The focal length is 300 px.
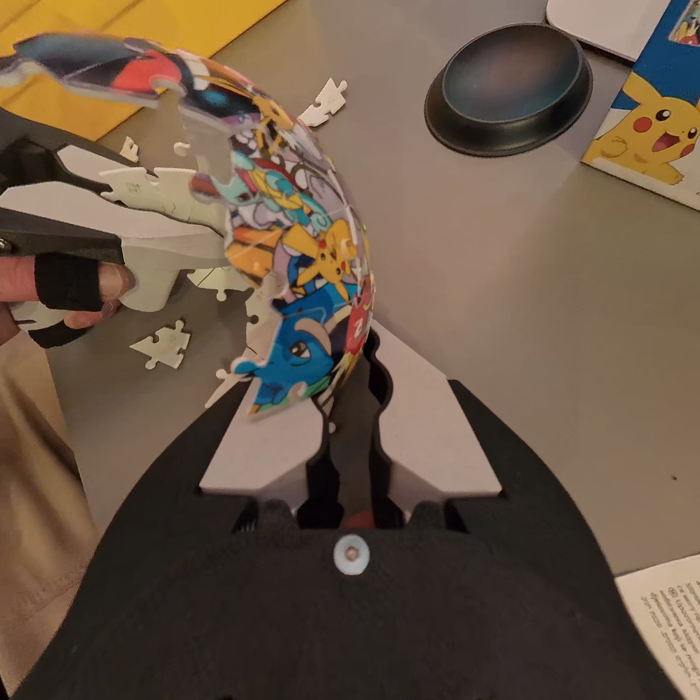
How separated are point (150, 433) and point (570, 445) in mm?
225

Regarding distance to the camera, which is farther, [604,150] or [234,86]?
[604,150]

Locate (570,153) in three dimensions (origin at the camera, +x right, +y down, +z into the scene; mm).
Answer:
(120, -106, 162)

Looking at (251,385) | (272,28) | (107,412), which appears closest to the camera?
(251,385)

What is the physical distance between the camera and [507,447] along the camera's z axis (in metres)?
0.07

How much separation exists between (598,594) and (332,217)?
89mm

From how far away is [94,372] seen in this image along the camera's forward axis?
20.5 centimetres

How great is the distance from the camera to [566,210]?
0.15 meters

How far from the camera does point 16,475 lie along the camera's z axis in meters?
0.21

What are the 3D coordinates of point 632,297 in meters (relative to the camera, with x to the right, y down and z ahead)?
(0.130, -0.024, 0.137)

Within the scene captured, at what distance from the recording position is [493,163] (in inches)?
6.78

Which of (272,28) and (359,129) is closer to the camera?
(359,129)

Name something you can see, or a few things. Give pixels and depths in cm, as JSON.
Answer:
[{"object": "printed sheet", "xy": [667, 625], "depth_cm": 10.6}]

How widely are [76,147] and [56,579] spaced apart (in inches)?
10.16

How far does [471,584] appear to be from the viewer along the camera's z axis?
0.152 feet

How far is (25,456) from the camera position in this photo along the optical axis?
8.71 inches

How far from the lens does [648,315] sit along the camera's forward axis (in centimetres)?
13.3

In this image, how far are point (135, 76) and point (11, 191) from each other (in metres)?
0.12
